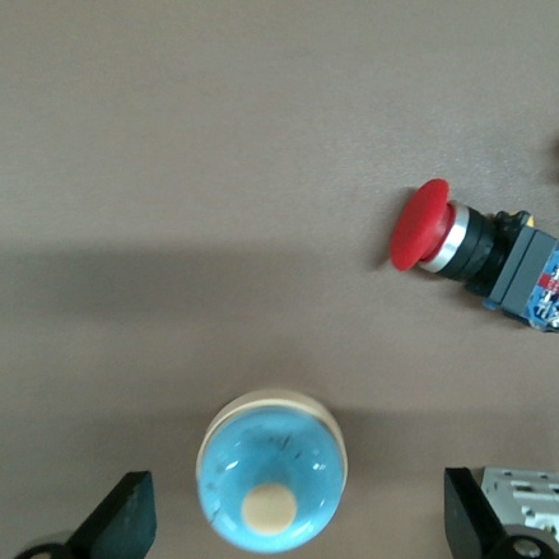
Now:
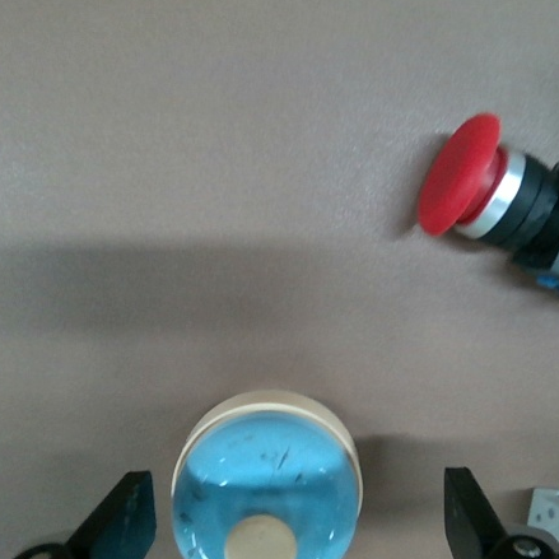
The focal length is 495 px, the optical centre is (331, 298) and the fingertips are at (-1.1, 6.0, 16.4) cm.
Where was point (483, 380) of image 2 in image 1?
[443, 380]
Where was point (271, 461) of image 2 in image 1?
[276, 443]
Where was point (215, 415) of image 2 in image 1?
[232, 409]
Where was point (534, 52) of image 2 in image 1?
[481, 124]
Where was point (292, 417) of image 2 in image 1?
[292, 410]
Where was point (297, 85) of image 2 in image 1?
[294, 149]
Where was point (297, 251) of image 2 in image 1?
[295, 279]
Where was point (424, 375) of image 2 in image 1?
[396, 376]
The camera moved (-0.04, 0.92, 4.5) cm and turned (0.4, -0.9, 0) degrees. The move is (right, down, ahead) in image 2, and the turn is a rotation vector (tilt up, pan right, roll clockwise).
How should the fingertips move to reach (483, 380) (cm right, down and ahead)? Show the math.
Match in image 1: (443, 380)
Lens distortion: small
With the camera's turn undone = (443, 380) rotated by (-0.4, 0.9, 0) degrees = (451, 384)
Disparity in x = 451 − 483 = -32 px
Pixels from centre = 451 − 331 = 120 px
Depth = (focal length × move right − pixels from centre × move ahead) ÷ disparity = (495 × (-0.04) − 120 × 4.5) ÷ (-32) = (-19.8 − 540) ÷ (-32) = -559.8 ÷ (-32) = 17.5 cm
Right of the camera = (x − centre x) × depth ÷ focal length = (483 − 331) × 17.5 ÷ 495 = 5.4 cm
Down from the camera = (y − centre y) × depth ÷ focal length = (380 − 298) × 17.5 ÷ 495 = 2.9 cm
From the fingertips = (right, down, depth) − fingertips = (5.4, 2.9, 17.5) − (-1.1, 6.0, 16.4) = (6.5, -3.1, 1.1) cm
Between the fingers? no
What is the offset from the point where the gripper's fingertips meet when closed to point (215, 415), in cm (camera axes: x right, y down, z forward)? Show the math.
Match in image 1: (232, 409)
Lens distortion: small
With the camera's turn undone = (232, 409) rotated by (-0.4, 0.9, 0) degrees = (240, 412)
Disparity in x = 240 − 215 = 25 px
Pixels from centre = 240 − 331 = -91 px
Depth = (focal length × move right − pixels from centre × move ahead) ÷ disparity = (495 × (-0.04) − (-91) × 4.5) ÷ 25 = (-19.8 − (-409.5)) ÷ 25 = 389.7 ÷ 25 = 15.6 cm
Right of the camera = (x − centre x) × depth ÷ focal length = (215 − 331) × 15.6 ÷ 495 = -3.7 cm
Down from the camera = (y − centre y) × depth ÷ focal length = (415 − 298) × 15.6 ÷ 495 = 3.7 cm
From the fingertips = (right, down, depth) − fingertips = (-3.7, 3.7, 15.6) − (-1.1, 6.0, 16.4) = (-2.6, -2.3, -0.8) cm
Between the fingers? no
